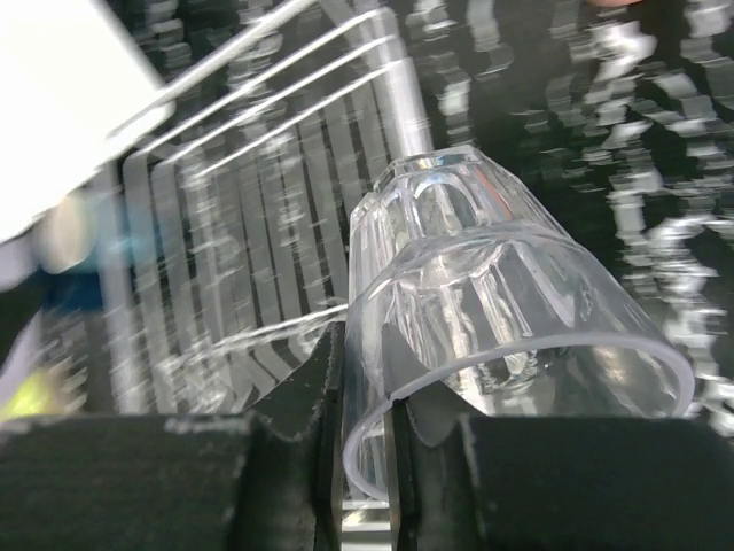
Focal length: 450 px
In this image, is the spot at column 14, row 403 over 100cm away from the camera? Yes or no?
No.
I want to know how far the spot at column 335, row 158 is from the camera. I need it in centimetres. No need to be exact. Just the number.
43
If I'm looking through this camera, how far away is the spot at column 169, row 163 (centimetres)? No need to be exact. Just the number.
54
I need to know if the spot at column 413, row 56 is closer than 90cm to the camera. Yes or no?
Yes.
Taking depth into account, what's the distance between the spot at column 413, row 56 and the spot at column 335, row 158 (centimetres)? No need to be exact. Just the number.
11
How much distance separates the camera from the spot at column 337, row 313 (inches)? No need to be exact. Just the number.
17
